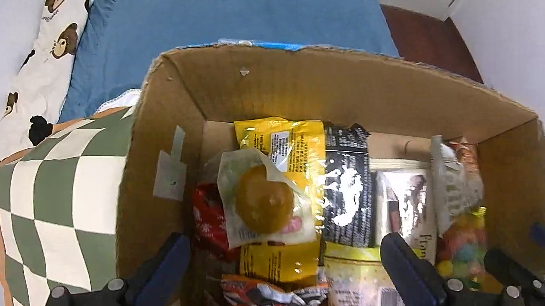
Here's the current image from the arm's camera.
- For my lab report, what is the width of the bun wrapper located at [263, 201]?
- approximately 4.2 cm
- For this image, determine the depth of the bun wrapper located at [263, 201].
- approximately 14.3 cm
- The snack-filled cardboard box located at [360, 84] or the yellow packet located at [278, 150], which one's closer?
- the snack-filled cardboard box
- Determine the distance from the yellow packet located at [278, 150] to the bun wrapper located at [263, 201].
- approximately 4.0 cm
